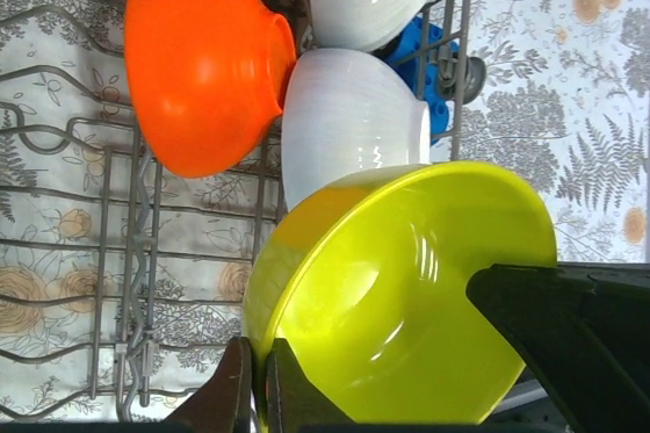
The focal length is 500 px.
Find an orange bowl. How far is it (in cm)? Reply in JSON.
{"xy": [212, 50], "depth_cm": 22.3}
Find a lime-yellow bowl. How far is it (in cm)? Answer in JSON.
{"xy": [373, 253], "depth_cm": 18.8}
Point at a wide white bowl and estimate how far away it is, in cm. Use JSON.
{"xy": [356, 117], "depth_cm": 25.0}
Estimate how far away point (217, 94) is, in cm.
23.1
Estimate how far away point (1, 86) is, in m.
0.271
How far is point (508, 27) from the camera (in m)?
0.437
